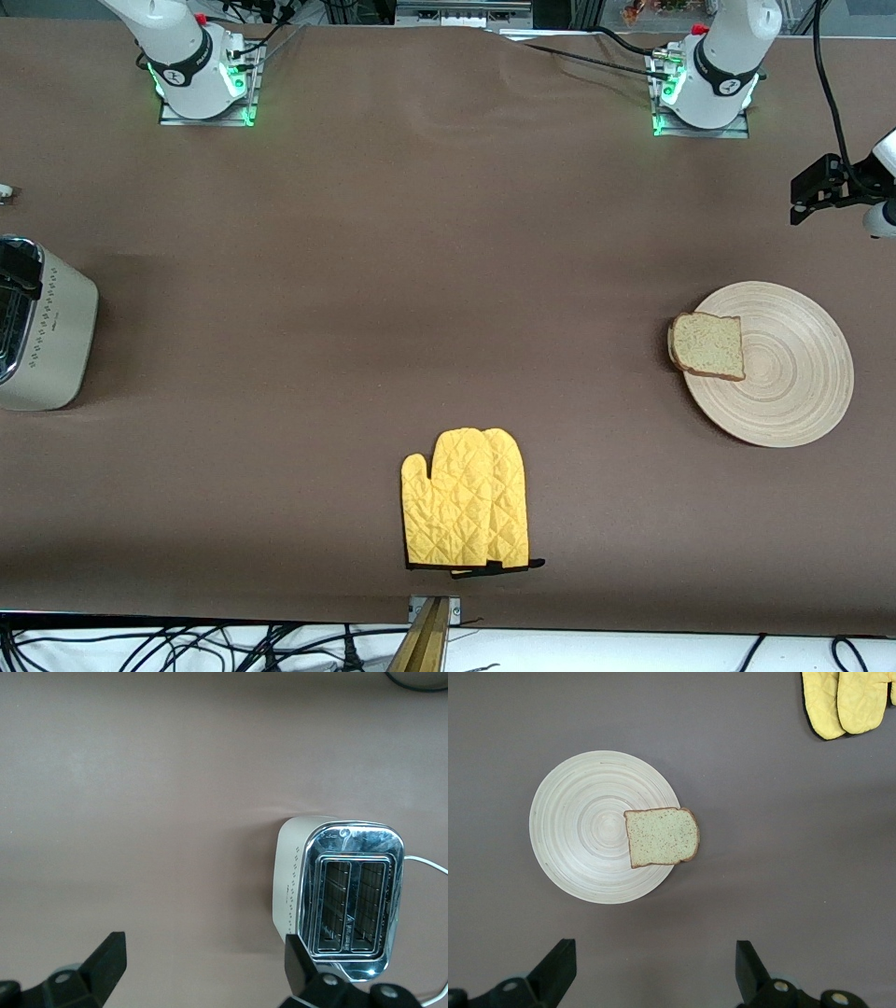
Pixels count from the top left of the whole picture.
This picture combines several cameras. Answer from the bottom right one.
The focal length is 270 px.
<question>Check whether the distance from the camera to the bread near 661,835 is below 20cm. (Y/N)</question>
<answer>N.</answer>
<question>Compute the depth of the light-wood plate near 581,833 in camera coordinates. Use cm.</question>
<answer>55.5cm.</answer>
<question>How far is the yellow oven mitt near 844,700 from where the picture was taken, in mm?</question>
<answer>512mm.</answer>
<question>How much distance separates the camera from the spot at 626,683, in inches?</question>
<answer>20.5in.</answer>
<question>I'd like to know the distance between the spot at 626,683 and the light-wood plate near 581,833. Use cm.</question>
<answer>30.7cm.</answer>
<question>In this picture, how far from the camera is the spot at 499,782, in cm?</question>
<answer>54.2cm.</answer>
